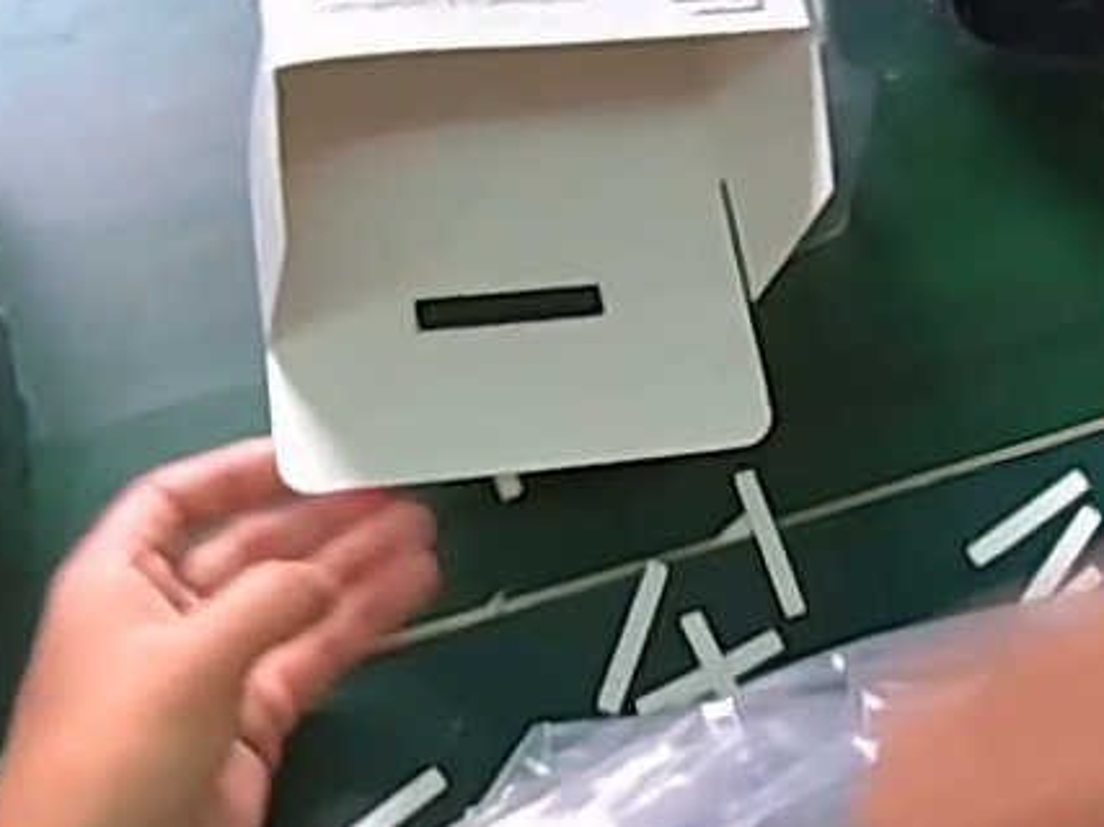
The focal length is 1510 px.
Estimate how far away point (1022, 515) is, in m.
0.447
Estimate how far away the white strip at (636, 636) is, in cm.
42.5
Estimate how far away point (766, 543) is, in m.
0.437
